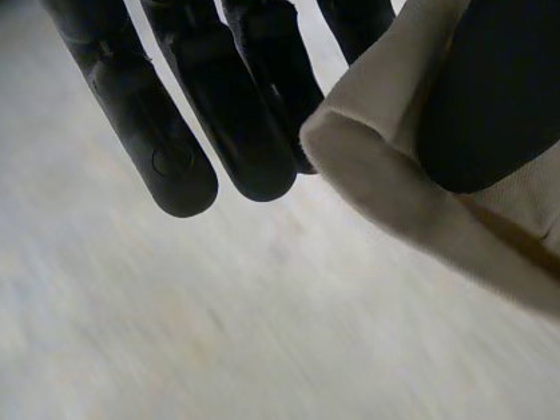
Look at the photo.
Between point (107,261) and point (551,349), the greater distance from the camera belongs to point (107,261).
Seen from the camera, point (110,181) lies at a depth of 0.78 m.
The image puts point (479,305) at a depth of 0.51 m.
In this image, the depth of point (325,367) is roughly 0.52 m.
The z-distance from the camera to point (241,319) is 0.58 m.
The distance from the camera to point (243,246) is 0.64 m.
